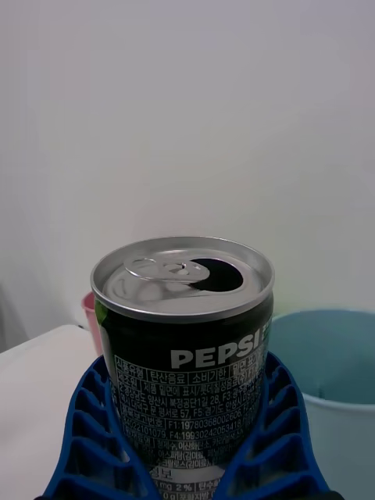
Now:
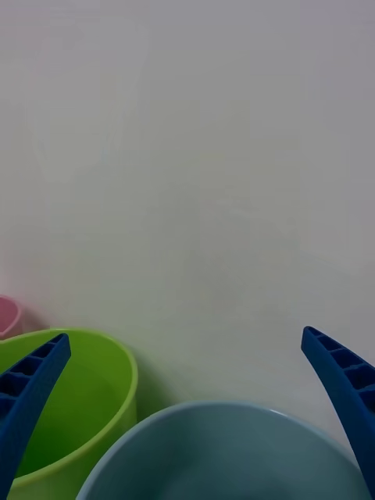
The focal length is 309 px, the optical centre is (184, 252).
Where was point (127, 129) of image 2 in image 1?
[247, 153]
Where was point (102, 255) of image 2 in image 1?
[233, 235]
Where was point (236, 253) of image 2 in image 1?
[325, 218]
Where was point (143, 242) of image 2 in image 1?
[261, 222]
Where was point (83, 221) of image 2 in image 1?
[219, 215]
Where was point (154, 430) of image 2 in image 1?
[286, 321]
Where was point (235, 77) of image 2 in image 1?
[314, 114]
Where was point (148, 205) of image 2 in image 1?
[263, 197]
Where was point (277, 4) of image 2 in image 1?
[336, 72]
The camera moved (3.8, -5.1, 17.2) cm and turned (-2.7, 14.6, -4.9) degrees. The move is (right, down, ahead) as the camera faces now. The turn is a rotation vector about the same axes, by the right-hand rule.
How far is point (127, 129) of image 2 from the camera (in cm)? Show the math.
Same point in image 1: (247, 153)
Lens distortion: small
With the camera's turn undone = (247, 153) rotated by (2.7, -14.6, 4.9) degrees = (177, 141)
Shift in x = 177 - 127 = 50 px
Pixels from centre = 177 - 184 = -7 px
Depth = (focal length · move right - pixels from centre · move ahead) / shift = (309 · 3.8 - (-7) · 17.2) / 50 = (1174.2 - (-120.4)) / 50 = 1294.6 / 50 = 25.9 cm
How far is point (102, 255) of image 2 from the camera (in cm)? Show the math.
Same point in image 1: (233, 235)
Lens distortion: small
With the camera's turn undone = (233, 235) rotated by (2.7, -14.6, 4.9) degrees = (156, 221)
Shift in x = 156 - 102 = 54 px
Pixels from centre = 156 - 184 = -28 px
Depth = (focal length · move right - pixels from centre · move ahead) / shift = (309 · 3.8 - (-28) · 17.2) / 54 = (1174.2 - (-481.6)) / 54 = 1655.8 / 54 = 30.7 cm
